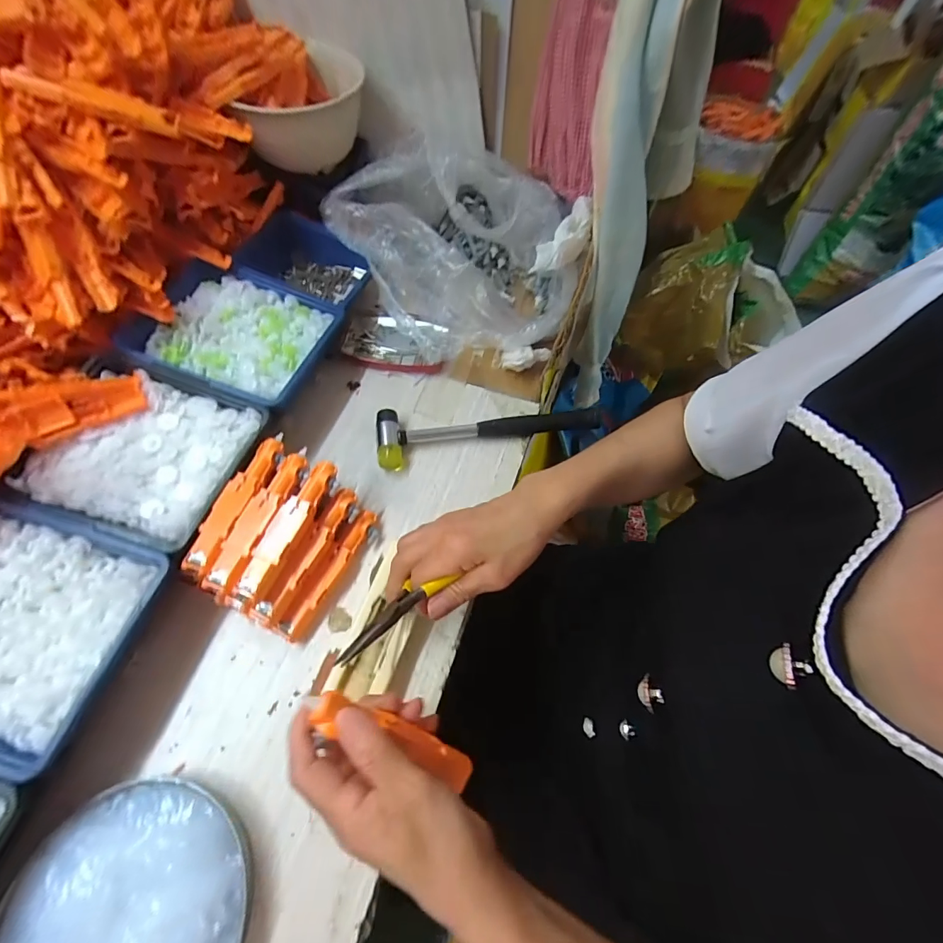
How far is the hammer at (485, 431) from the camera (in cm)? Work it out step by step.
Opposite edges: (376, 428), (601, 425)
Real size parallel to the image plane ≈ 23.3 cm
Size in the image = √((601 − 376)² + (428 − 425)²) = 225 px
Focal length ≈ 420 px
Distance = focal length × real size / size in the image = 420 × 23.3 / 225 = 43.5 cm
